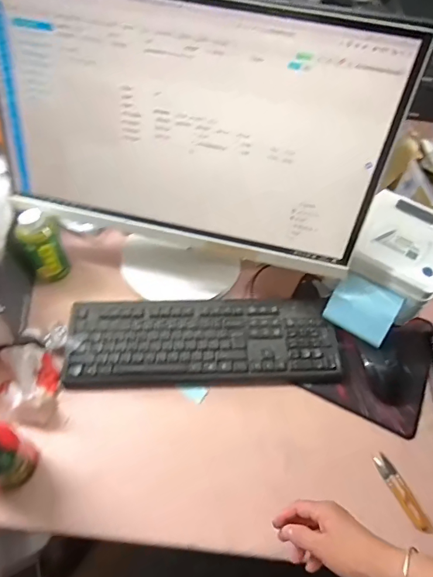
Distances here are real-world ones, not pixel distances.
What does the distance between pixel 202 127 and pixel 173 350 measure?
0.341 metres

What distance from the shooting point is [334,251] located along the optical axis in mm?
633

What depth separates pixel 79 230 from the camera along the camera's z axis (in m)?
0.785

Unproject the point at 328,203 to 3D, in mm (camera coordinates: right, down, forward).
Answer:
(163, -123, 597)

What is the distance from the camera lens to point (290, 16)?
0.470 m

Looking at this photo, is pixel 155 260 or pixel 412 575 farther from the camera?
pixel 155 260

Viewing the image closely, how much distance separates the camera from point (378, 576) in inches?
16.42

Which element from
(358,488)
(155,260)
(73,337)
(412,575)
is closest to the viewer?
(412,575)

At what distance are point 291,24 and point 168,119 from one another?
7.69 inches

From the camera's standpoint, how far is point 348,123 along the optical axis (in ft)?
1.719

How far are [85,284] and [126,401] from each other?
0.233m

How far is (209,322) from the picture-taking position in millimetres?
690

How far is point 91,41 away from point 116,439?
0.555m

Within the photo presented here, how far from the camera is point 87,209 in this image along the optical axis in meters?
0.682

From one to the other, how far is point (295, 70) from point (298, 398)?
45.2 cm

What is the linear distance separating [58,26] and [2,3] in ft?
0.264

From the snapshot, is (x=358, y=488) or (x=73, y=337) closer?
(x=358, y=488)

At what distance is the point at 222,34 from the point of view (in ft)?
1.615

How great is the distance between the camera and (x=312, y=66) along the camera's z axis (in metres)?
0.493

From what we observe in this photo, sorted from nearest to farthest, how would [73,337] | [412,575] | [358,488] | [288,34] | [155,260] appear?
[412,575] < [288,34] < [358,488] < [73,337] < [155,260]

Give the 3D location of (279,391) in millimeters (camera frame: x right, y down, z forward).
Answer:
(97, 158, 631)

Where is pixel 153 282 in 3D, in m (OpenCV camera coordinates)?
(-0.116, -0.011, 0.750)

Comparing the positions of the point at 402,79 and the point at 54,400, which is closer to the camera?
the point at 402,79
